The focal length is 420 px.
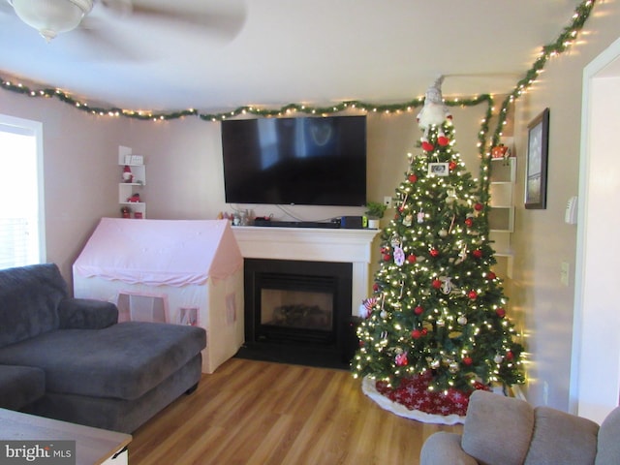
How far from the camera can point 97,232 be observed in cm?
405

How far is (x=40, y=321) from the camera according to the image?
3.05 metres

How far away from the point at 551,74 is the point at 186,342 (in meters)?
2.96

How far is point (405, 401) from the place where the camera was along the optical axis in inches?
120

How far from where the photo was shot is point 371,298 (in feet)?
10.8

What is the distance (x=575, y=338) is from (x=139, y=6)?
272 centimetres

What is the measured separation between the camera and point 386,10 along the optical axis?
7.11 ft

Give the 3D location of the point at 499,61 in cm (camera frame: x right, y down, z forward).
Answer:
(133, -120, 291)

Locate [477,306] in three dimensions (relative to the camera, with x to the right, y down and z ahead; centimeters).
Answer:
(121, 54, 300)

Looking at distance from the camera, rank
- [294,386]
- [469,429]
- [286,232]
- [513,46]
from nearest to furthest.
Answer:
[469,429] < [513,46] < [294,386] < [286,232]

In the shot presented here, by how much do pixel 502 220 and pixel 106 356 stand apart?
3.21 m

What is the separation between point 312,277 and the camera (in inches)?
162

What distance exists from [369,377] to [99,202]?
3.16m

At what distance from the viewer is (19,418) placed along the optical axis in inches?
63.6

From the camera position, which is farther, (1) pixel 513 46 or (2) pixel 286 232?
(2) pixel 286 232

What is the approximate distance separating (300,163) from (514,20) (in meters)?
2.15

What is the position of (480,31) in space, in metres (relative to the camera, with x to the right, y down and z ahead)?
(1.00, -1.17, 2.43)

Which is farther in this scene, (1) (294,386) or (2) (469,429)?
(1) (294,386)

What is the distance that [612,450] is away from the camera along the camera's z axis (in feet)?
4.24

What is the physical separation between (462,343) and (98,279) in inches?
123

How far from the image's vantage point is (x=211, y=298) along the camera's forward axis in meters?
3.52

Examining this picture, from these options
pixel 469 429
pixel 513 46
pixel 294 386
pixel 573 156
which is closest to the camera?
pixel 469 429

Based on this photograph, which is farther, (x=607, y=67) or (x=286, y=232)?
(x=286, y=232)
